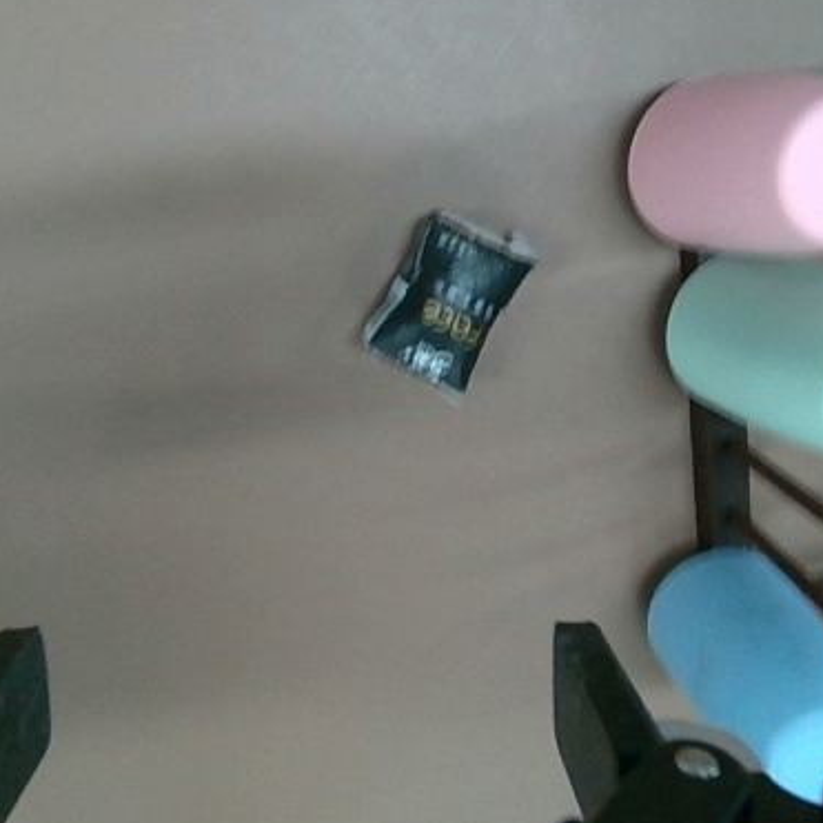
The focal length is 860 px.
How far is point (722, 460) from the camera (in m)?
0.433
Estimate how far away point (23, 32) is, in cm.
38.4
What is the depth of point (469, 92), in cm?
39.9
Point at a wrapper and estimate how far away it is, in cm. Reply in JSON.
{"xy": [446, 302], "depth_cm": 39.7}
